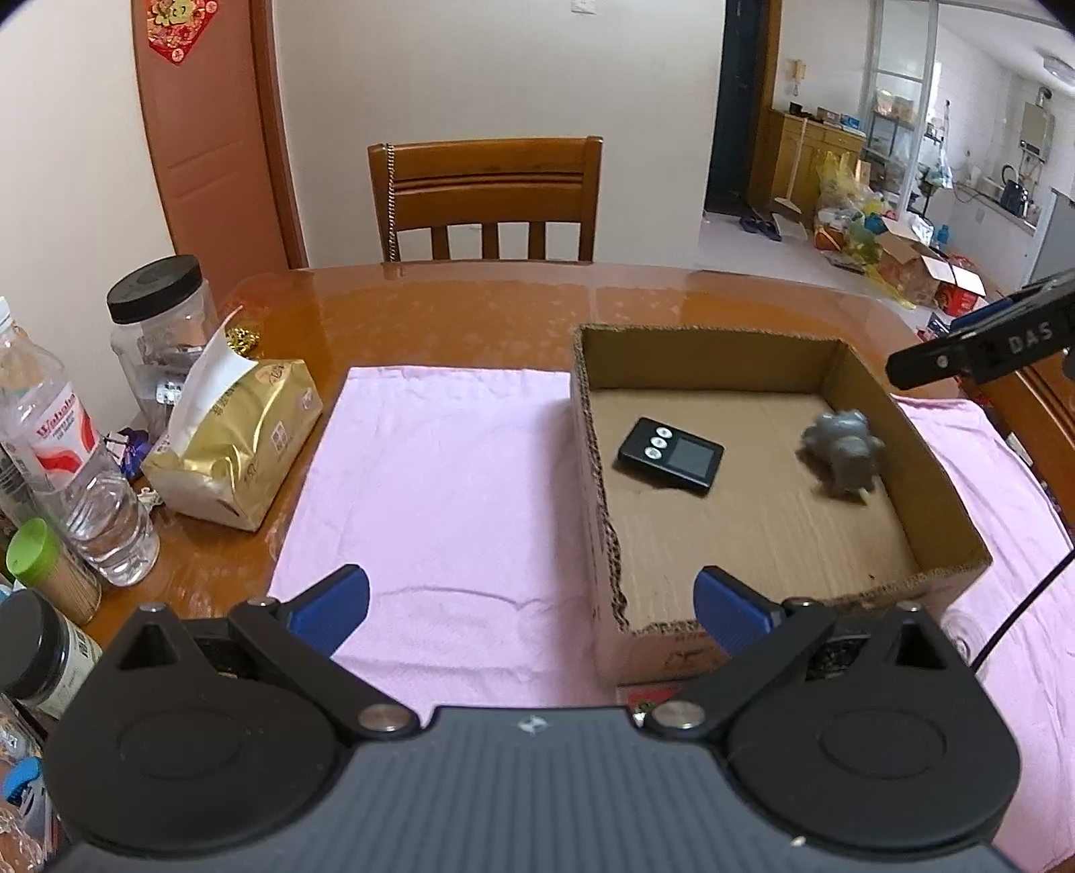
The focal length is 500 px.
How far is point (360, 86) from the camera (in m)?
1.487
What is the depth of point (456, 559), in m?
0.302
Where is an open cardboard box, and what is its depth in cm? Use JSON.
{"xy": [867, 397], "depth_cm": 34.2}
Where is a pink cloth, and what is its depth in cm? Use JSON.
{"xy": [437, 484], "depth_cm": 34.4}
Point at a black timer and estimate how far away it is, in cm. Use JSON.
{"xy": [670, 455], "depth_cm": 33.3}
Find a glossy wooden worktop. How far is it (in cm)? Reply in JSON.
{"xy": [471, 303], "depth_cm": 53.0}
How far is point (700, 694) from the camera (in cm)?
6.4
